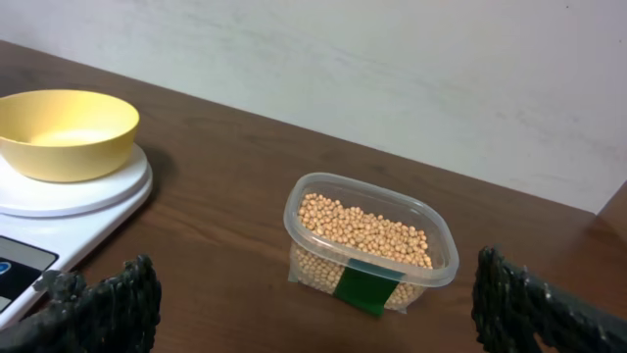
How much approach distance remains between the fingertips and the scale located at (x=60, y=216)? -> Approx. 153 millimeters.
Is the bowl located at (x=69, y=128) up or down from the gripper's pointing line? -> The gripper should go down.
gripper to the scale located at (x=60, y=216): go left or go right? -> left
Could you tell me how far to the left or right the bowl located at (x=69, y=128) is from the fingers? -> 254 millimeters left, roughly.
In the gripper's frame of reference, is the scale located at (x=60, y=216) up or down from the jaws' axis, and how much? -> Shift 71 millimeters down.
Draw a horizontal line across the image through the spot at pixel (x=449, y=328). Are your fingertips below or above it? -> In the image, the fingertips are above the spot at pixel (x=449, y=328).
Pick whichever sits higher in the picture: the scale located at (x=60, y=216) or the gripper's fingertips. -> In the picture, the scale located at (x=60, y=216) appears higher than the gripper's fingertips.
